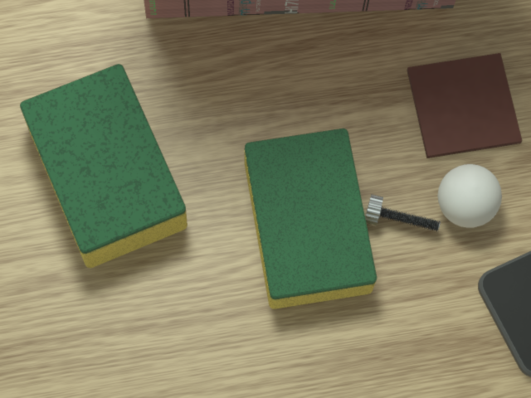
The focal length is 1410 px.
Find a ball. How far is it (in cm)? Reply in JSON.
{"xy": [470, 196], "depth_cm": 86.5}
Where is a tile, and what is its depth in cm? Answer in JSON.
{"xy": [464, 105], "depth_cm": 92.0}
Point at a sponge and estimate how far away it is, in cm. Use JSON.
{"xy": [309, 218], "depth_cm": 86.6}
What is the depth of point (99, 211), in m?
0.855
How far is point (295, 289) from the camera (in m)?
0.852
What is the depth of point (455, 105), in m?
0.920
